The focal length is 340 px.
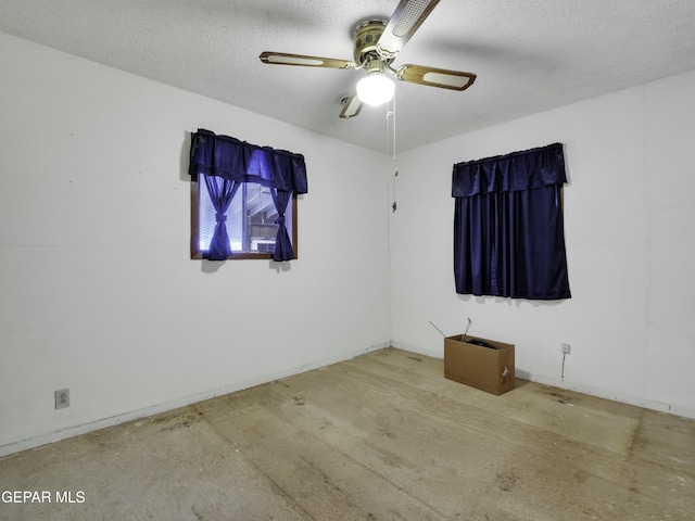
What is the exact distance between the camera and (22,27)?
6.66 feet

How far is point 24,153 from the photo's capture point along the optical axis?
7.02ft

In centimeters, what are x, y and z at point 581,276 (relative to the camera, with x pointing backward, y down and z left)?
(-302, 14, -210)

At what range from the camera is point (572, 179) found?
305 centimetres

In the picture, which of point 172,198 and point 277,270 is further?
point 277,270

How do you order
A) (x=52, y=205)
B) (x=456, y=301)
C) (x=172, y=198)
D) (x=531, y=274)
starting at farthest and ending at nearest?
1. (x=456, y=301)
2. (x=531, y=274)
3. (x=172, y=198)
4. (x=52, y=205)

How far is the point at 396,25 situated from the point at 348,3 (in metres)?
0.47

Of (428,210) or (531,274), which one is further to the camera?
(428,210)

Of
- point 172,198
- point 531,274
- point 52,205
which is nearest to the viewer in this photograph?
point 52,205

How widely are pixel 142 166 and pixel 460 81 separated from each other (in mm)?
2349

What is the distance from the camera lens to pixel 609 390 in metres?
2.88

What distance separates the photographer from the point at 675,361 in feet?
8.46

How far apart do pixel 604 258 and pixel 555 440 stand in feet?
5.26

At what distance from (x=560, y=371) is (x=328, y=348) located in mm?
2317

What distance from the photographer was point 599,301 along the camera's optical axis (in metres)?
2.92

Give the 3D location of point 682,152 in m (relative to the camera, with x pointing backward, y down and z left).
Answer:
(-2.54, -0.82, -2.53)

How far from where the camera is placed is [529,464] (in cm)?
200

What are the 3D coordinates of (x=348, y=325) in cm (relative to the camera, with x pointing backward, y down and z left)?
(-405, 78, -1)

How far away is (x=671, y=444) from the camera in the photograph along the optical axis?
2.17 meters

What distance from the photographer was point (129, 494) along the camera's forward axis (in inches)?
68.5

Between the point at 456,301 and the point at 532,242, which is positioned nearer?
the point at 532,242

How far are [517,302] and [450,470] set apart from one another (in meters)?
2.02

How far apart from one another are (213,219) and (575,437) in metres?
3.23
